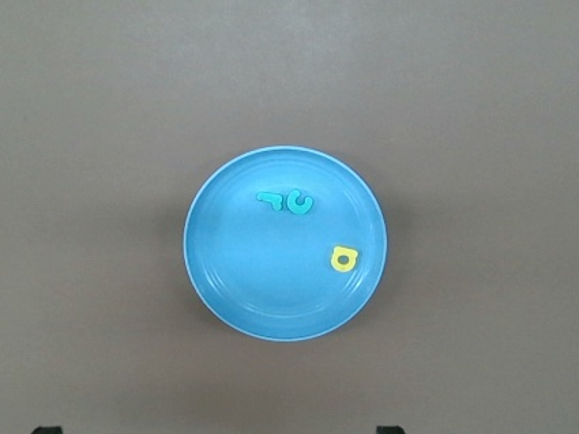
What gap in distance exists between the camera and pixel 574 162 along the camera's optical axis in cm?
52.7

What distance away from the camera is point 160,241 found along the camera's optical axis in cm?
53.7

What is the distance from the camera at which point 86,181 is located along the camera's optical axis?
1.718 feet

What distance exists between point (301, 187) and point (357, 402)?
0.811 ft

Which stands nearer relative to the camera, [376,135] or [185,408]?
[376,135]

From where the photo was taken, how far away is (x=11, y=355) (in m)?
0.562

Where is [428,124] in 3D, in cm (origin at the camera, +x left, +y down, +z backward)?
(-13.2, -8.8, -51.8)

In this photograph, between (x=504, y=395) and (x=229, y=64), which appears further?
(x=504, y=395)

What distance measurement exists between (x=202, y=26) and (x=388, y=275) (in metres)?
0.306

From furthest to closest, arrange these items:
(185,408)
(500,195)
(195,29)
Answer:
(185,408) > (500,195) > (195,29)

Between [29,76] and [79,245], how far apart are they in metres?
0.174

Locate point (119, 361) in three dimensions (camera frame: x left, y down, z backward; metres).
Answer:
(0.188, 0.159, -0.564)

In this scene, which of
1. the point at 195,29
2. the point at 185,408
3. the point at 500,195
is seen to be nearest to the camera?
the point at 195,29

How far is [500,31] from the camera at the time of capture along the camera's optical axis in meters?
0.502

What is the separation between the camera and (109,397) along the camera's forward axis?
57.4 cm

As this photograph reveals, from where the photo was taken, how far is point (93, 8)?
491 millimetres

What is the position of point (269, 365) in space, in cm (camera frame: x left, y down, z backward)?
(2.3, 16.1, -56.8)

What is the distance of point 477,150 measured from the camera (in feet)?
1.717

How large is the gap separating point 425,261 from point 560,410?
23.0cm

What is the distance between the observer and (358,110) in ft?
1.689

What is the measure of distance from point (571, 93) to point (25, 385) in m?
0.643

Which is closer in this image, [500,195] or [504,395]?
[500,195]

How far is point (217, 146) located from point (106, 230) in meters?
0.145
